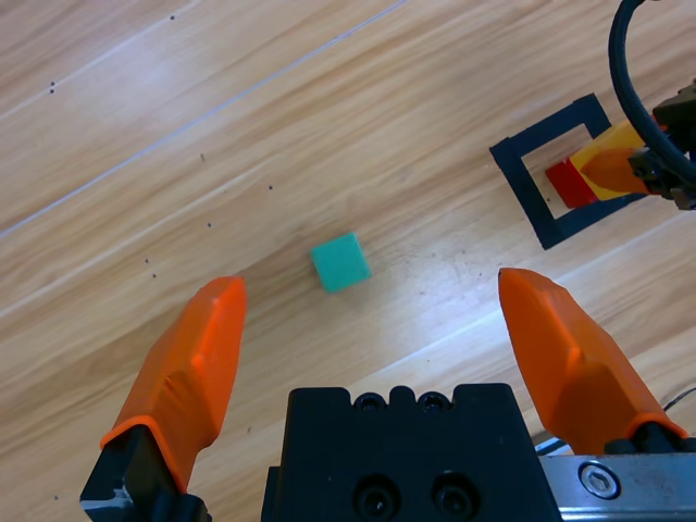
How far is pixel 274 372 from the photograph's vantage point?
15.57 inches

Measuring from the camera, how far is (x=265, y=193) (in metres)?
0.40

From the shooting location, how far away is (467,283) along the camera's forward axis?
382 millimetres

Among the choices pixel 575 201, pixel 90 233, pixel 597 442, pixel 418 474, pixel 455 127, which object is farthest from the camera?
pixel 90 233

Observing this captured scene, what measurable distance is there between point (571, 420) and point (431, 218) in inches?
11.62

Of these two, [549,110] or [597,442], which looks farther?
[549,110]

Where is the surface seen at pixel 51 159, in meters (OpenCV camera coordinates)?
(-0.286, -0.102, 0.410)

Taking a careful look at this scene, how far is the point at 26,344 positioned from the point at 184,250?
185mm

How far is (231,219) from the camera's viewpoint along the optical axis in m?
0.40

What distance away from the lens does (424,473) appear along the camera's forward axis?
0.07 meters

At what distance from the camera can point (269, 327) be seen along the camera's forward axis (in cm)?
39.6

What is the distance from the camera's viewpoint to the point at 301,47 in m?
0.39

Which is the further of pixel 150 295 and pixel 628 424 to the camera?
pixel 150 295

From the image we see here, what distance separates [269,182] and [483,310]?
22.6cm

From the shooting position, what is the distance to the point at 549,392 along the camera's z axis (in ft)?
0.35

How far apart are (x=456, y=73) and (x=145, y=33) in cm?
29.4

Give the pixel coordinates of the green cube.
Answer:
(339,263)

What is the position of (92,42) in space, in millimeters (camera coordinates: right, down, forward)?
(-244, -213, 406)
